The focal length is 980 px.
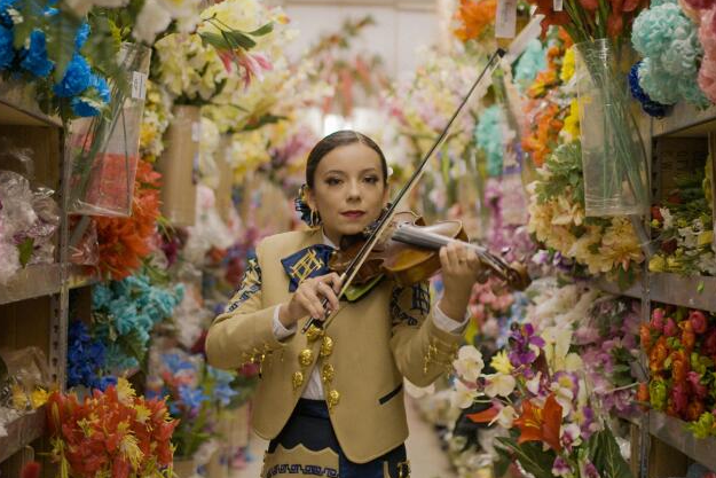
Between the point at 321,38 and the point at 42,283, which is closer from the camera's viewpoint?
the point at 42,283

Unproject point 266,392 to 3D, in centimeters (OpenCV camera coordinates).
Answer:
(-22, 36, 232)

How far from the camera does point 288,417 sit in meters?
2.26

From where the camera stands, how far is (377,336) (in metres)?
2.31

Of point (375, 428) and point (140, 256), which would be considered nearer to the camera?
point (375, 428)

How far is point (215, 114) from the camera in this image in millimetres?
4494

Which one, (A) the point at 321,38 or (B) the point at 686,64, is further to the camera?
(A) the point at 321,38

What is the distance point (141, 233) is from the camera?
2852 mm

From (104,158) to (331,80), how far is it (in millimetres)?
6249

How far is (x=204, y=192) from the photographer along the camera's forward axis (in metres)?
4.53

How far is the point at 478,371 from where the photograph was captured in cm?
241

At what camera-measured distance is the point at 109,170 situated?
7.95ft

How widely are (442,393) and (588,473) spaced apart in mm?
3547

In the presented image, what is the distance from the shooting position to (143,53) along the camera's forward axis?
2394 mm

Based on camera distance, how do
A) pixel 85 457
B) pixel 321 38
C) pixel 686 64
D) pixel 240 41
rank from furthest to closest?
1. pixel 321 38
2. pixel 240 41
3. pixel 85 457
4. pixel 686 64

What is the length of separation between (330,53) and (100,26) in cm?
769

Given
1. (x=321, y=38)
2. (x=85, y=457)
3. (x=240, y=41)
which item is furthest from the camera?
(x=321, y=38)

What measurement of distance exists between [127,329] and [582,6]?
66.5 inches

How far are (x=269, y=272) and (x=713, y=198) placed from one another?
103 cm

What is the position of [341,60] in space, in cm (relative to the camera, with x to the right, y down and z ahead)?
(-15, -172, 944)

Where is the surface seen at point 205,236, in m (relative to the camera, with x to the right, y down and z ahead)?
(-0.70, -0.01, 4.51)

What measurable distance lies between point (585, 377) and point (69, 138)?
140 cm

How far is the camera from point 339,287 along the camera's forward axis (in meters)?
2.13
